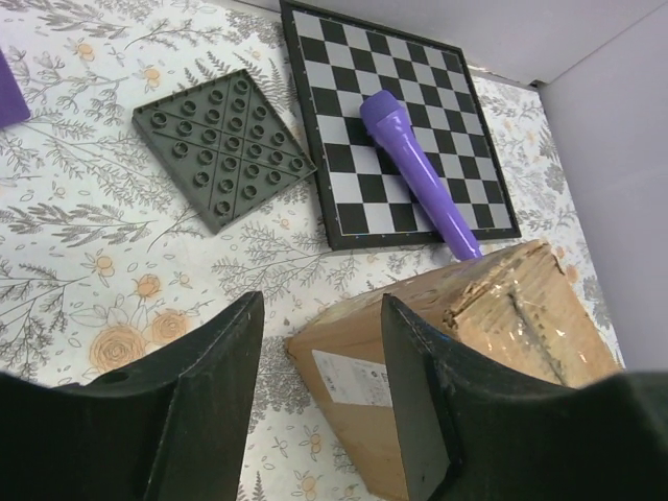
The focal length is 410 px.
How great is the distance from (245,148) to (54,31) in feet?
0.633

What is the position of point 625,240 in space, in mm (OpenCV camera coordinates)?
(509, -23, 686)

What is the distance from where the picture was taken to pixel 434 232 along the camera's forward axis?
493 mm

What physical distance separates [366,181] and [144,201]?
0.234 m

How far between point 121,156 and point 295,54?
0.757ft

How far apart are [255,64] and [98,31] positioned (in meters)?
0.156

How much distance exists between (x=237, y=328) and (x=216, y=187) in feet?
0.948

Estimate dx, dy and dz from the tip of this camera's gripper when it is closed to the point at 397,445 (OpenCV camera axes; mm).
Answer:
(54, 123, 151)

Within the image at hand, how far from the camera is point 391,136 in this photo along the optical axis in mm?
454

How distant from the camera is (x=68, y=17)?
0.371 metres

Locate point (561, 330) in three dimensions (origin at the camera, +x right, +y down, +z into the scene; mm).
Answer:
(139, 45, 240)

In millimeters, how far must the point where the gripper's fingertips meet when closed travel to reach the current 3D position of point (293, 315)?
252

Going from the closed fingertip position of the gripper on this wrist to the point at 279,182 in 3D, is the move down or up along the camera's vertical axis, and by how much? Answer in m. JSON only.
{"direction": "up", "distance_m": 0.089}

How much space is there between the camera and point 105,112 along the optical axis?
36.3cm

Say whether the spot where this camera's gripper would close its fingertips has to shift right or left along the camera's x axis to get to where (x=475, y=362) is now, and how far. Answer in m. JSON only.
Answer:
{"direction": "right", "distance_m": 0.032}

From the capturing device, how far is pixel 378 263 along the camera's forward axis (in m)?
0.465

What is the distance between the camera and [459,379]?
0.243 feet

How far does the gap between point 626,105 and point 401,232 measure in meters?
0.526

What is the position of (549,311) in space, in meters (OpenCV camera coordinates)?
(0.132, 0.034, 0.240)

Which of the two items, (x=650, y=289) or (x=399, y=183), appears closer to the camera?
(x=399, y=183)

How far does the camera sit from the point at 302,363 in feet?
1.197

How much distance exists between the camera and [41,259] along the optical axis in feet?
1.010

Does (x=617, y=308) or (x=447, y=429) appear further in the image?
(x=617, y=308)

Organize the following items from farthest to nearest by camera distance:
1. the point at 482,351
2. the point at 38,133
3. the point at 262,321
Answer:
1. the point at 38,133
2. the point at 482,351
3. the point at 262,321

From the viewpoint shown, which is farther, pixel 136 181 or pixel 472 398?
pixel 136 181

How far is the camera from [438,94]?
0.576 meters

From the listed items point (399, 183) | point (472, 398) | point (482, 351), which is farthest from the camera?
point (399, 183)
